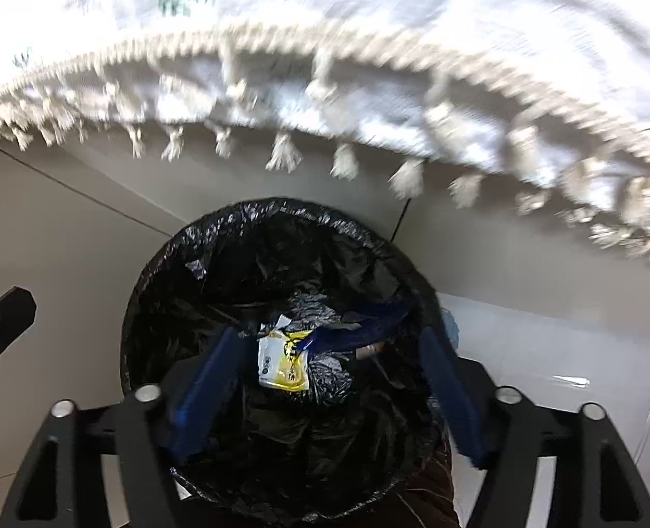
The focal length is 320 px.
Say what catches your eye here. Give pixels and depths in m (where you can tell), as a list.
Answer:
- black bag [152,285]: 0.252 m
- white fringed tablecloth [376,3]: 0.053 m
- blue snack packet [366,322]

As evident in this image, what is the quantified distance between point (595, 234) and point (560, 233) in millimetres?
83

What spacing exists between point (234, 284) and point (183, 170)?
0.428ft

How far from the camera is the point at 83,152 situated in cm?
30.8

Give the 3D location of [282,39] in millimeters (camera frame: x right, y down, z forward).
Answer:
(-11, -58, 68)

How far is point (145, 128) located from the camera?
14.9 cm

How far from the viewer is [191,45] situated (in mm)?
73

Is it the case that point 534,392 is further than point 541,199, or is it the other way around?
point 534,392

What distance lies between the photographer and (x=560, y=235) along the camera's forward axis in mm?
205

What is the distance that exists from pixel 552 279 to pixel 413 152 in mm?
316

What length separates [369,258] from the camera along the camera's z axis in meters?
0.25

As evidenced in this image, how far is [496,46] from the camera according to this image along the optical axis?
53mm

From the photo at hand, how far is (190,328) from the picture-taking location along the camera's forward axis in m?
0.32

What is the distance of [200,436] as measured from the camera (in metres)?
0.08

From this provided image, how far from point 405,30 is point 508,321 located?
897 mm

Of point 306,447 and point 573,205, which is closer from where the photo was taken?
point 573,205

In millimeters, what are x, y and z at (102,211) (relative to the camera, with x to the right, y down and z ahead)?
(-357, -79, 419)
